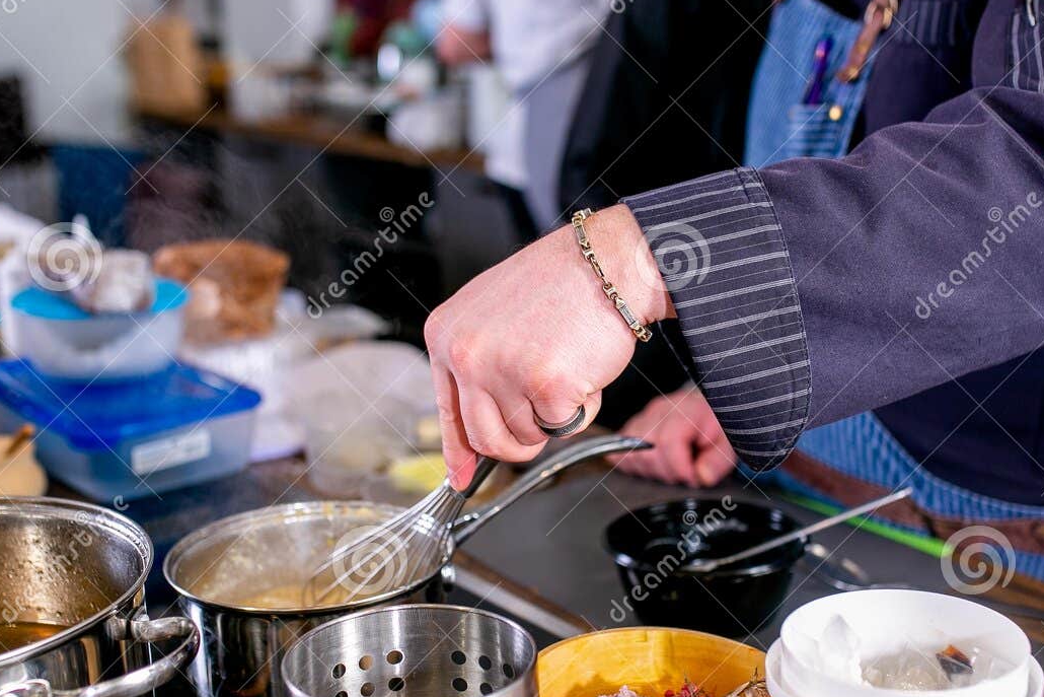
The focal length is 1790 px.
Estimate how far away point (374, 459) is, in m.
1.409
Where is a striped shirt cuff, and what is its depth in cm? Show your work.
Pixel: (735, 305)
Endpoints: (699, 179), (780, 462)
Size in the image = √((780 - 699)² + (462 - 179)²) = 294 px
Actual size ≈ 14.6 cm
Depth = focal length · actual size / size in the image = 1790 · 14.6 / 294 = 88.9 cm
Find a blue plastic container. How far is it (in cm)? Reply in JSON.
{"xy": [127, 427], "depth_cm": 132.5}
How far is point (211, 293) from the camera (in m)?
1.624
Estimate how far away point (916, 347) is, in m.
0.932
